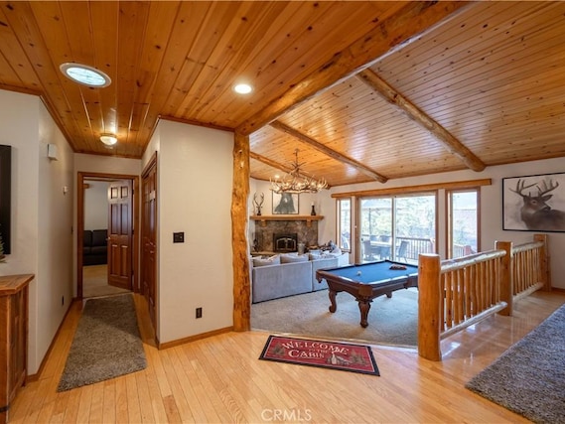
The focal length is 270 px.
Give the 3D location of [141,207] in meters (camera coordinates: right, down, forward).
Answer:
(-2.47, -0.09, 4.54)

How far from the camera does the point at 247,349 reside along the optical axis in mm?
2772

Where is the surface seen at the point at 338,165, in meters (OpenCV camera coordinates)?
(1.38, -1.18, 6.81)

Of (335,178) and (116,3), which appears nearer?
(116,3)

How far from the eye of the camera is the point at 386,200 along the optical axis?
7.34 meters

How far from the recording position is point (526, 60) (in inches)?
113

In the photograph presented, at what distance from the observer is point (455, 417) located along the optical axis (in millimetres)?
1878

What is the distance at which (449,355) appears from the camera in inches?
106

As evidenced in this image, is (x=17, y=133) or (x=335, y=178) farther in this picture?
(x=335, y=178)

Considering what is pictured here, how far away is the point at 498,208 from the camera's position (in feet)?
17.6

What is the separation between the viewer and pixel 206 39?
1.62 metres

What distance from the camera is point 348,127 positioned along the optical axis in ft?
15.5

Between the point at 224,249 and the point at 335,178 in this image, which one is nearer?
the point at 224,249

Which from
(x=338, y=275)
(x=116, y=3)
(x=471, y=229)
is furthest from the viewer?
(x=471, y=229)

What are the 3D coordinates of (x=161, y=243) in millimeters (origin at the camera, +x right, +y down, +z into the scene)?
(-1283, 334, 2752)

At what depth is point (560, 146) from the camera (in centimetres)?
445

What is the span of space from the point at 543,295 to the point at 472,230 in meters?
1.55

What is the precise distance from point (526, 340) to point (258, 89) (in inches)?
149

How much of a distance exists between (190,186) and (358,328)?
9.05 feet

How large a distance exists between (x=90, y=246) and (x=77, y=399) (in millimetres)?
6517

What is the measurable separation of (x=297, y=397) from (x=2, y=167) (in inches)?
114

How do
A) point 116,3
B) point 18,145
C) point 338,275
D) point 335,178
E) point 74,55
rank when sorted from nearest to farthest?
point 116,3 < point 74,55 < point 18,145 < point 338,275 < point 335,178

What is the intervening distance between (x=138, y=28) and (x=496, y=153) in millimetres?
5785
